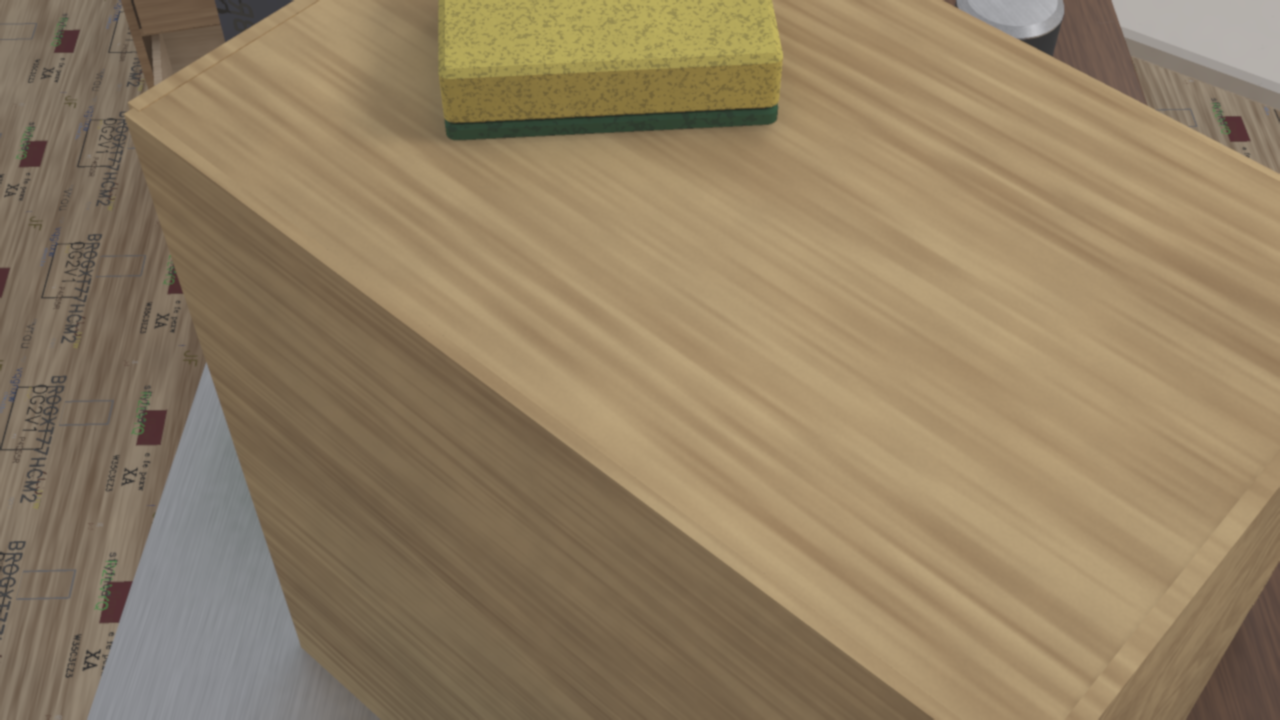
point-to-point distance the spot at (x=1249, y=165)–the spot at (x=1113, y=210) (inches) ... 2
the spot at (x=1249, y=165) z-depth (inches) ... 18
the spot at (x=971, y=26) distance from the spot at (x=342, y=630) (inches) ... 13
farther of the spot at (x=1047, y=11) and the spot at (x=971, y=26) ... spot at (x=1047, y=11)
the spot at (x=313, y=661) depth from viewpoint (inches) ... 28
